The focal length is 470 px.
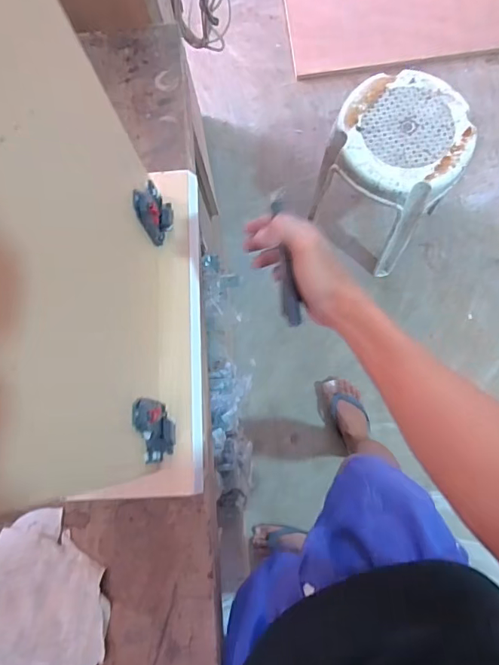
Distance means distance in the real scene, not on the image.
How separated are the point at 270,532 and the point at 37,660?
2.749 feet

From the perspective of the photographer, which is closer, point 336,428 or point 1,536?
point 1,536

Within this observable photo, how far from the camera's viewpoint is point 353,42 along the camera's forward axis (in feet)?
5.82

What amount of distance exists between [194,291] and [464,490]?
0.39 meters

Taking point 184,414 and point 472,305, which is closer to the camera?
point 184,414

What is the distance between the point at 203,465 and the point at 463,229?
1271 millimetres

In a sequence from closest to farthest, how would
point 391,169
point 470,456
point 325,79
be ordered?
point 470,456
point 391,169
point 325,79

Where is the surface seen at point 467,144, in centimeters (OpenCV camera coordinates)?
(50.5, -43.3, 108.5)

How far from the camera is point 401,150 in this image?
109.6cm

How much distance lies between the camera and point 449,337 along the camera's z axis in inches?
55.61

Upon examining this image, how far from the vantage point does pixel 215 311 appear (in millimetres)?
1033

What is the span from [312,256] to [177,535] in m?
0.36

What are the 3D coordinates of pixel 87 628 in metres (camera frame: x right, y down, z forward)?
(-0.186, 0.340, 0.530)

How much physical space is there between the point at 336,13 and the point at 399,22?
24.4 centimetres

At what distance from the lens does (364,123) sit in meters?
1.11

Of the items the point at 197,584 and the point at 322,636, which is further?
the point at 197,584

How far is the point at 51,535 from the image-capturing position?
558 millimetres

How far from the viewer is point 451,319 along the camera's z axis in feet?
4.70

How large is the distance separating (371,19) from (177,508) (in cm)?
196.3

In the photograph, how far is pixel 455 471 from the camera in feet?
1.17

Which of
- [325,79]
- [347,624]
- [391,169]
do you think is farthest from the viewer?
[325,79]

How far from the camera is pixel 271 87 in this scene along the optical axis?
160.3 cm

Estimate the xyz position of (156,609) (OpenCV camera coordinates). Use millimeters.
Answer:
(-109, 325, 540)
